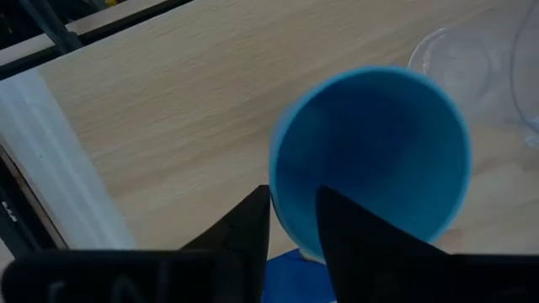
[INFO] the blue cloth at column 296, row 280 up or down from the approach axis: down
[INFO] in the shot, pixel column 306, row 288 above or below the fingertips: below
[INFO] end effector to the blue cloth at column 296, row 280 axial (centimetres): 20.0
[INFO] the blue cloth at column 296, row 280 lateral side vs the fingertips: right
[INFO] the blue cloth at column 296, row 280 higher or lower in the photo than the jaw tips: lower
